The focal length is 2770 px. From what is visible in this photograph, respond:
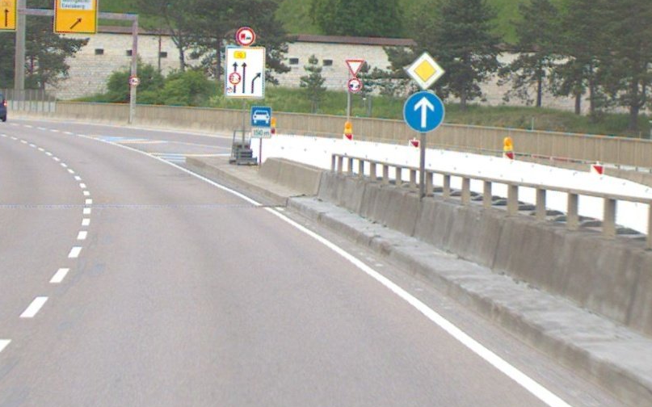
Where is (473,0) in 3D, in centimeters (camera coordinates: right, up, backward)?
(213, 292, -3999)

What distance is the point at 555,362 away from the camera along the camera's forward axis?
20070mm

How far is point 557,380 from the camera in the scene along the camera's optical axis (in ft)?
60.2

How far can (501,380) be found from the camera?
1833 cm

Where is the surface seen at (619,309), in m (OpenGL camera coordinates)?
(2.42, -0.87, -22.93)

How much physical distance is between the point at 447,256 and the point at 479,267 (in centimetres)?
251

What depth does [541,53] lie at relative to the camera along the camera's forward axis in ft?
131

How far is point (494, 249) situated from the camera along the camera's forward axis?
33.2 m

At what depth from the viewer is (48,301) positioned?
87.1 feet

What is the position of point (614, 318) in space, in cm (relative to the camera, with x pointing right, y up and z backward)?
(232, -92, -2231)

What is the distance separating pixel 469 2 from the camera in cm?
3999

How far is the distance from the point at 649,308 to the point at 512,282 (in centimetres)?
600

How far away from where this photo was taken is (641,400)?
1713 centimetres

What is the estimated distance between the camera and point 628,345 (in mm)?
19437
